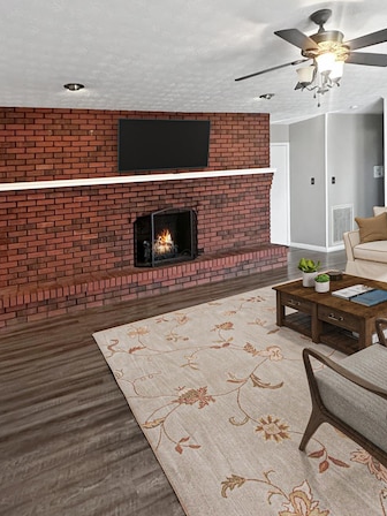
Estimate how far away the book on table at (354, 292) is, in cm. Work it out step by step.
Edge pixels: (331, 294), (373, 288)
Physical size: about 35.3 cm
Size in the image = sqrt((373 - 331)^2 + (294 - 288)^2) = 42 px
Focal length: about 390 px
Distance = focal length * physical size / size in the image = 390 * 35.3 / 42 = 327.8 cm
